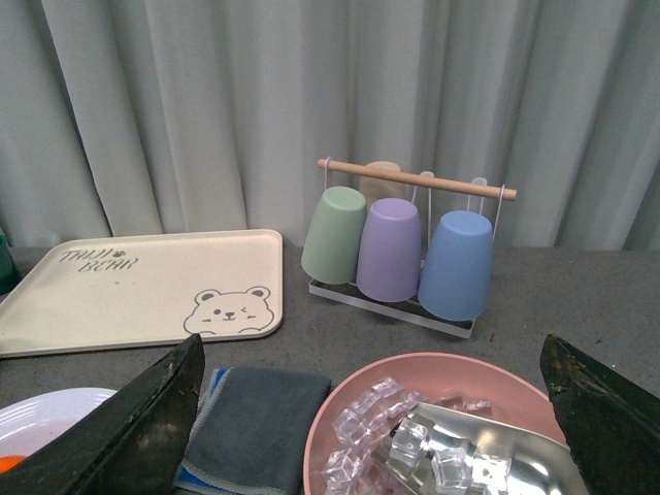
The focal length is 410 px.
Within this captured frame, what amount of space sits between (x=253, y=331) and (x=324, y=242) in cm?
15.0

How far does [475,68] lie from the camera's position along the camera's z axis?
59.0 centimetres

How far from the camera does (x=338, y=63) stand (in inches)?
22.63

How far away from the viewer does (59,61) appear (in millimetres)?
556

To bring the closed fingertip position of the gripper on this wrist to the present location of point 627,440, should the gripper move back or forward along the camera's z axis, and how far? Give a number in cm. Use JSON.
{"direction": "back", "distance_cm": 2.6}

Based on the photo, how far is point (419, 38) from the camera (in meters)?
0.55

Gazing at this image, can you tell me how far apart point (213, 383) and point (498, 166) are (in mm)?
525

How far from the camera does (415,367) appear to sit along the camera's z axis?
368mm

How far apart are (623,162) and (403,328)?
45.2 cm

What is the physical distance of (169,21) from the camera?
0.52 metres

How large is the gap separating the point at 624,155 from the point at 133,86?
2.462ft

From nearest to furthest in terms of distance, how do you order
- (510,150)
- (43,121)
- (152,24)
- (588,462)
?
1. (588,462)
2. (152,24)
3. (43,121)
4. (510,150)

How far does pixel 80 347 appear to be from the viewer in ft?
1.62

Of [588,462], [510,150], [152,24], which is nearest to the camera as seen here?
[588,462]

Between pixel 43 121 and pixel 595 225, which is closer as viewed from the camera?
pixel 43 121

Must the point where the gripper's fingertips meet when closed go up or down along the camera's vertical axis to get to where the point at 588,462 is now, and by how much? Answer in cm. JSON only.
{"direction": "down", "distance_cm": 2.1}

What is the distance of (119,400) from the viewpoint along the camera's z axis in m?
0.07

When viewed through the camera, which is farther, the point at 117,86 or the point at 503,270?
the point at 503,270

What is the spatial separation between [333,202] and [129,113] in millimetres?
351

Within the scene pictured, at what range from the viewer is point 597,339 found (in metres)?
0.51

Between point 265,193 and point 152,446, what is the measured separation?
0.61 metres

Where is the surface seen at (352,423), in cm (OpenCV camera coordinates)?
(1.7, 13.5, 32.4)

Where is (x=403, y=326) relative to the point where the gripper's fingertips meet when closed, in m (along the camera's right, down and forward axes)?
(0.088, 0.074, 0.438)

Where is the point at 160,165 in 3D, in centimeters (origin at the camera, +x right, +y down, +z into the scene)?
(-26.6, -13.6, 64.1)

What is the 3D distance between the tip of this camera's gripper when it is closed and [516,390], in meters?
0.30

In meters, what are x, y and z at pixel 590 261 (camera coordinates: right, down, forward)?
(0.436, 0.015, 0.683)

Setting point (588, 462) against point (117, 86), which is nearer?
point (588, 462)
